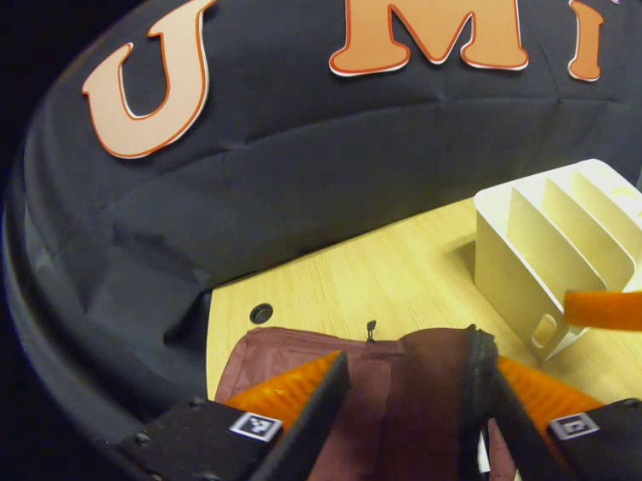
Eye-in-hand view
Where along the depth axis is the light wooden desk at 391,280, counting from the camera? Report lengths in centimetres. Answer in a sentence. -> From the viewpoint of this photo, the light wooden desk at 391,280 is 51.6 centimetres away.
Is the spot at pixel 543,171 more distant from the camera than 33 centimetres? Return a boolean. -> True
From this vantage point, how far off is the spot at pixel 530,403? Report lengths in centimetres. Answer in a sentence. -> In camera coordinates, the spot at pixel 530,403 has a depth of 6.3 centimetres.
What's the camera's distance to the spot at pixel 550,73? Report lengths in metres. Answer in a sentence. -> From the viewpoint of this photo, the spot at pixel 550,73 is 0.312 metres away.
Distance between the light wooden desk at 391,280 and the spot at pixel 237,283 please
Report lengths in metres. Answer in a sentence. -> The actual distance between the light wooden desk at 391,280 and the spot at pixel 237,283 is close to 0.386 metres.
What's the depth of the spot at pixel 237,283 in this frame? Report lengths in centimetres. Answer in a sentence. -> The spot at pixel 237,283 lies at roughly 66.6 centimetres from the camera.
